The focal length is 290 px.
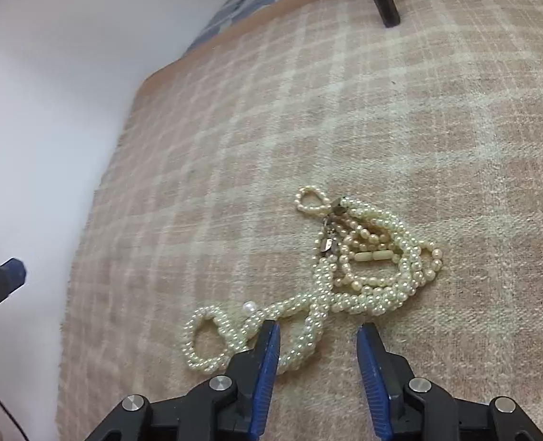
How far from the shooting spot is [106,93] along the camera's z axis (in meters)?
0.477

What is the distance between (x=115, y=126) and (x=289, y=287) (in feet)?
1.710

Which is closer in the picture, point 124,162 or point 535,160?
point 535,160

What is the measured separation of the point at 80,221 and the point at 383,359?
51.6cm

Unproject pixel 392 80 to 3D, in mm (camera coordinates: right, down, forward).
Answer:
(75, -94, 164)

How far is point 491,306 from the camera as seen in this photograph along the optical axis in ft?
0.281

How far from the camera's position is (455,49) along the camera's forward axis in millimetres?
145

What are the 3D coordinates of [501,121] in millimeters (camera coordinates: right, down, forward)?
(113, -55, 110)

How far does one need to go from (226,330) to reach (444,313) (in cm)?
11.6

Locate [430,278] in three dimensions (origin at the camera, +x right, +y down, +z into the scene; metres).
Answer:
(0.064, 0.023, 0.105)

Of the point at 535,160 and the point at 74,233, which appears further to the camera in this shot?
the point at 74,233

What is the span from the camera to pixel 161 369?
184mm

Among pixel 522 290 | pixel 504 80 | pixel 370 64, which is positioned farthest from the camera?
pixel 370 64

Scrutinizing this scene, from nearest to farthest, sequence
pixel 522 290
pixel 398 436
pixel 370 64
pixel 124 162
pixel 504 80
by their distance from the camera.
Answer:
pixel 398 436 → pixel 522 290 → pixel 504 80 → pixel 370 64 → pixel 124 162

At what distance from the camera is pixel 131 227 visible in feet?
0.972

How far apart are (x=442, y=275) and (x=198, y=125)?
272 mm

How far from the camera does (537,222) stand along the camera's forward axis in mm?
84

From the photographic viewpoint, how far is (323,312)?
0.122 metres

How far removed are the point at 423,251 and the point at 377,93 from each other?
0.109m

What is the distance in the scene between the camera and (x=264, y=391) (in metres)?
0.078

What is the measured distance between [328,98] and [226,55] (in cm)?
23.5

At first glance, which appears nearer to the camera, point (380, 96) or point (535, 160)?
point (535, 160)

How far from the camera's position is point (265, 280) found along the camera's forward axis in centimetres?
15.8
